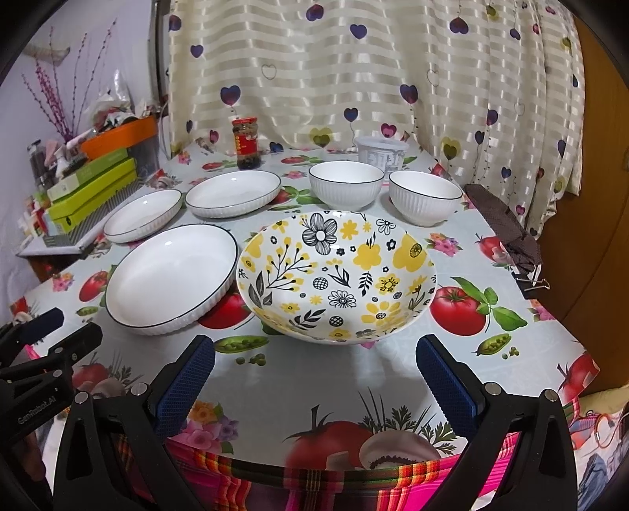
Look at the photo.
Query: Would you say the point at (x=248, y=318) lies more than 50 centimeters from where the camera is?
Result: no
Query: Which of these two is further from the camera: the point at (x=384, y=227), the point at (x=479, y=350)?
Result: the point at (x=384, y=227)
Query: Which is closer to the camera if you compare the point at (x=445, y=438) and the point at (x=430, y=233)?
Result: the point at (x=445, y=438)
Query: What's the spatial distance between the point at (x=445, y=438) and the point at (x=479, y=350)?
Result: about 9.4 centimeters
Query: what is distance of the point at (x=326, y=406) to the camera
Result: about 15.7 centimeters
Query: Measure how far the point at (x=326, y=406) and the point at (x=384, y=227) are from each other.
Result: about 19.0 centimeters
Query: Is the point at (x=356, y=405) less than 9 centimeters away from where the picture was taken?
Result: no
